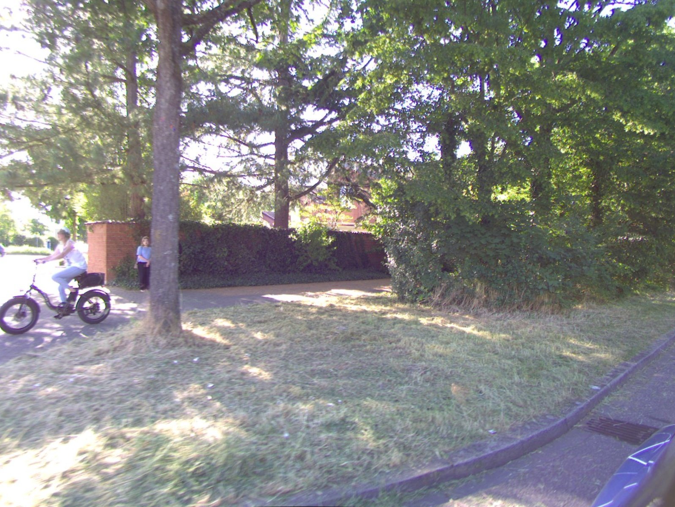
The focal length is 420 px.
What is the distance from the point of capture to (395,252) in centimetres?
1045

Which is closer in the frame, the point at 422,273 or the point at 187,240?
the point at 422,273

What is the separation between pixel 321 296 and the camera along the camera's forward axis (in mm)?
10972

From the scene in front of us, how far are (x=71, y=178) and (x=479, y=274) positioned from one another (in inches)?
371

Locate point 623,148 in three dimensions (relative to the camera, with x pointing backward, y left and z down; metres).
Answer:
(-12.07, -7.78, -2.77)

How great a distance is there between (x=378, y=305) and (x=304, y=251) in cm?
907

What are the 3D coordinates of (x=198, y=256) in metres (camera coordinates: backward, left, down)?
(-14.26, 4.85, 0.10)

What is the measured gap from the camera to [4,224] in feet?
203

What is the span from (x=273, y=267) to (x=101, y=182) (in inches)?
282

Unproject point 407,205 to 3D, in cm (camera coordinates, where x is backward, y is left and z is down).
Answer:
(-987, -162, -107)

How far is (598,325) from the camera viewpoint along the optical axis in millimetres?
8144

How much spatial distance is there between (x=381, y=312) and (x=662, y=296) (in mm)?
9704

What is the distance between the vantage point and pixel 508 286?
8.98 meters

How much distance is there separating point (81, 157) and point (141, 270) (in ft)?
11.7

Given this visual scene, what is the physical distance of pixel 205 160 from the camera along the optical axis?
38.4ft

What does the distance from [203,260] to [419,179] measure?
30.3 feet

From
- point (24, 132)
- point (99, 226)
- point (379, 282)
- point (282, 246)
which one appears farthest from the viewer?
point (282, 246)

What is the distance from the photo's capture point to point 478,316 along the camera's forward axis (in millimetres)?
8149

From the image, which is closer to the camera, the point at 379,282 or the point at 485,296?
the point at 485,296

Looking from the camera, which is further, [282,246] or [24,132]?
[282,246]

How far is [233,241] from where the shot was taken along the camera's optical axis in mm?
15685

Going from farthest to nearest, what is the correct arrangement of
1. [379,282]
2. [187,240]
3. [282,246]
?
1. [282,246]
2. [379,282]
3. [187,240]

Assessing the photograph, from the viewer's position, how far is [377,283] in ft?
52.1
